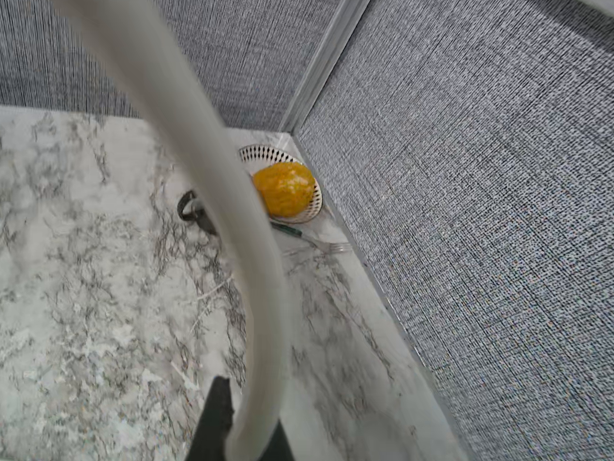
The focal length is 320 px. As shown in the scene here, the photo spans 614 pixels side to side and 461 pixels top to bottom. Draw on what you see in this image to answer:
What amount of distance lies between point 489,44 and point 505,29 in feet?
0.079

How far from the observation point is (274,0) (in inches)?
24.86

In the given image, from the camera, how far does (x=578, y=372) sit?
503mm

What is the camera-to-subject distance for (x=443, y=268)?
2.067ft

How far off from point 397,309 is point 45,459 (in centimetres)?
60.4

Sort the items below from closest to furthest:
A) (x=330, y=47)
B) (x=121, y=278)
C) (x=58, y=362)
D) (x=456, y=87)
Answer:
(x=58, y=362)
(x=121, y=278)
(x=456, y=87)
(x=330, y=47)

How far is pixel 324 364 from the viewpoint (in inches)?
20.14

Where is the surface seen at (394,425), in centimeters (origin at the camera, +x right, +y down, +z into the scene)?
(12.1, 26.7, 51.8)

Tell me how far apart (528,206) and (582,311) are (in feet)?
0.457

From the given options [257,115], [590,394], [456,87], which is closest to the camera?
[590,394]

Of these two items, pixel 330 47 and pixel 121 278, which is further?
pixel 330 47

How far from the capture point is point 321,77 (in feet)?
2.647

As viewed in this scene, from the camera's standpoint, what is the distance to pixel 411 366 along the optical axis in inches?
23.65

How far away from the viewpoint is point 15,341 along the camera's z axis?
30.8cm

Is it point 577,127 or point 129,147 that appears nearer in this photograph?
point 577,127

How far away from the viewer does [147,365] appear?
0.373 meters

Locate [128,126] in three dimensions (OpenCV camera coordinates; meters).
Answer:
(-0.365, -0.198, 0.578)

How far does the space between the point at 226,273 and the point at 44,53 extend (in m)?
0.513

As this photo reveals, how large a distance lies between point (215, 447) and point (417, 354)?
617mm

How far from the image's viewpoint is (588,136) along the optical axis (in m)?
0.481

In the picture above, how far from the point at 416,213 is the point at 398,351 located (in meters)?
0.240

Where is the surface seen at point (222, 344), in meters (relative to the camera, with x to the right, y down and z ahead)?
(-0.123, 0.150, 0.440)
